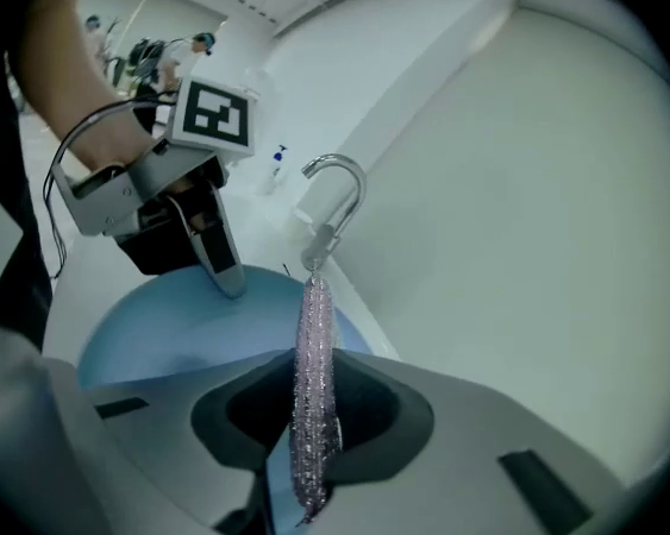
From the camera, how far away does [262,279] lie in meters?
0.183

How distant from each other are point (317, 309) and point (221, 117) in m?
0.155

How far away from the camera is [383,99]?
1.411 feet

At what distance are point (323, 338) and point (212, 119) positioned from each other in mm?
166

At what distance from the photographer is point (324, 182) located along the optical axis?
58.3 cm

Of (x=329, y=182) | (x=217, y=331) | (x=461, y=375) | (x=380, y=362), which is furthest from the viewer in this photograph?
(x=329, y=182)

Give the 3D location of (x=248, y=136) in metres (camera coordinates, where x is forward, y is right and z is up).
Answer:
(0.112, -0.067, 0.105)

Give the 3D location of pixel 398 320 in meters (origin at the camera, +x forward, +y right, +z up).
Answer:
(0.503, 0.185, -0.154)

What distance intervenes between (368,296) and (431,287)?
0.194m

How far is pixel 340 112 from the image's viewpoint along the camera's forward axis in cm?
51.4

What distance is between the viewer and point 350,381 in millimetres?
80

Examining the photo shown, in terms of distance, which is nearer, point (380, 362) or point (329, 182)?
point (380, 362)

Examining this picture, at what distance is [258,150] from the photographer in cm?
90.3

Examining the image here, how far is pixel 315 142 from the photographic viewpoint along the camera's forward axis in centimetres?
57.7

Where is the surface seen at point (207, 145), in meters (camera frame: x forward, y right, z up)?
(0.087, -0.084, 0.082)

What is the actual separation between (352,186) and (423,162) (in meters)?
0.267

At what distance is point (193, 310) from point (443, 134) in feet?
2.422

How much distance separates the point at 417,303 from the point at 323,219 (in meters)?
0.470

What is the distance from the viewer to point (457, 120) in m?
0.419

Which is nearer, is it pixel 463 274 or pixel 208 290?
pixel 208 290

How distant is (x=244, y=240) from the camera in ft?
1.364

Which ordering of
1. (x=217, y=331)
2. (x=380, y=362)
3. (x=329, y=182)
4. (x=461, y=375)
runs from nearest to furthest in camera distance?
(x=380, y=362) < (x=217, y=331) < (x=461, y=375) < (x=329, y=182)
